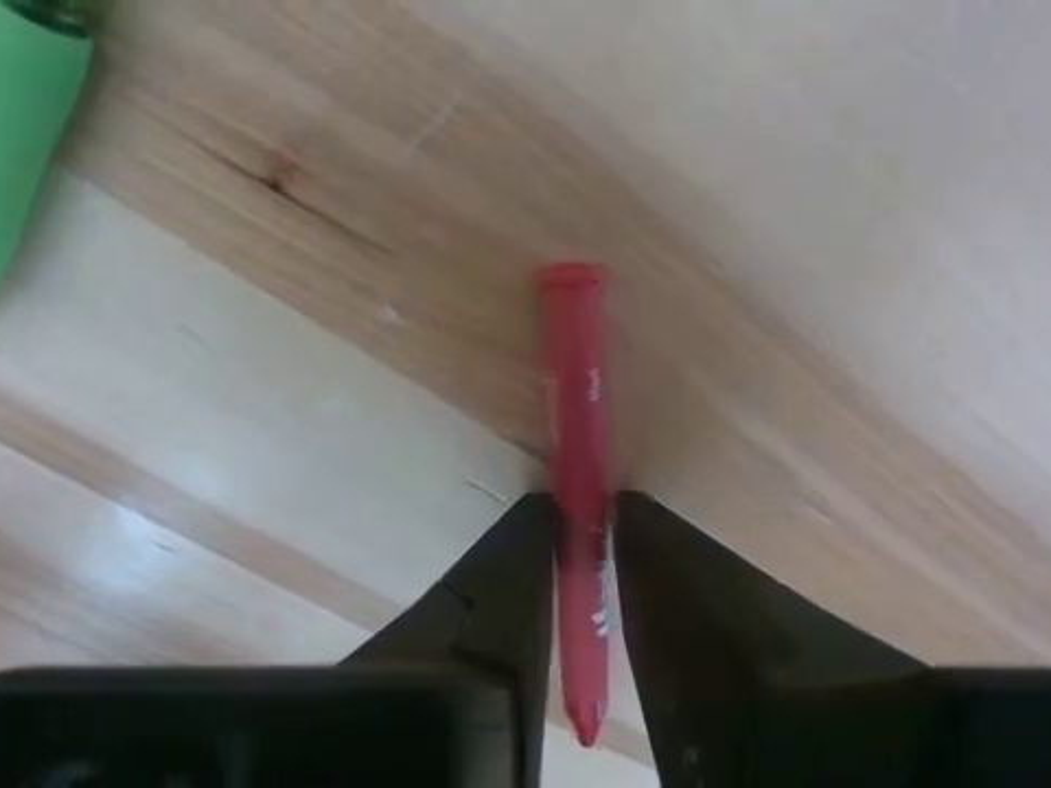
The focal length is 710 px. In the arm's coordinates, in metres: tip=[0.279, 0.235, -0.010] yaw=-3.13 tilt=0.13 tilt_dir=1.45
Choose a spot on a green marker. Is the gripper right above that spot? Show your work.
Green marker: pixel (3, 99)
Where the gripper would land: (584, 519)
Error right in the picture ≈ -0.067 m
Error up in the picture ≈ 0.061 m
Picture right, in the arm's axes = (cos(yaw), sin(yaw)) = (cos(-3.13), sin(-3.13)) = (-1.000, -0.012)
Picture up, in the arm's axes = (-sin(yaw), cos(yaw)) = (0.012, -1.000)
Move = error right × picture right + error up × picture up = -0.067 × (-1.000, -0.012) + 0.061 × (0.012, -1.000) = (0.068, -0.060) m
Target = tip + move = (0.279, 0.235) + (0.068, -0.060) = (0.347, 0.175) m
Distance to move = √(0.068² + (-0.060)²) = 0.091 m
Lined up (within 0.02 m)? 0.091 ≥ 0.02, so no
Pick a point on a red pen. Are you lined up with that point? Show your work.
Red pen: pixel (576, 576)
Where the gripper would land: (584, 519)
Error right in the picture ≈ -0.001 m
Error up in the picture ≈ -0.008 m
Picture right, in the arm's axes = (cos(yaw), sin(yaw)) = (cos(-3.13), sin(-3.13)) = (-1.000, -0.012)
Picture up, in the arm's axes = (-sin(yaw), cos(yaw)) = (0.012, -1.000)
Move = error right × picture right + error up × picture up = -0.001 × (-1.000, -0.012) + (-0.008) × (0.012, -1.000) = (0.001, 0.008) m
Target = tip + move = (0.279, 0.235) + (0.001, 0.008) = (0.280, 0.243) m
Distance to move = √(0.001² + 0.008²) = 0.008 m
Lined up (within 0.02 m)? 0.008 < 0.02, so yes
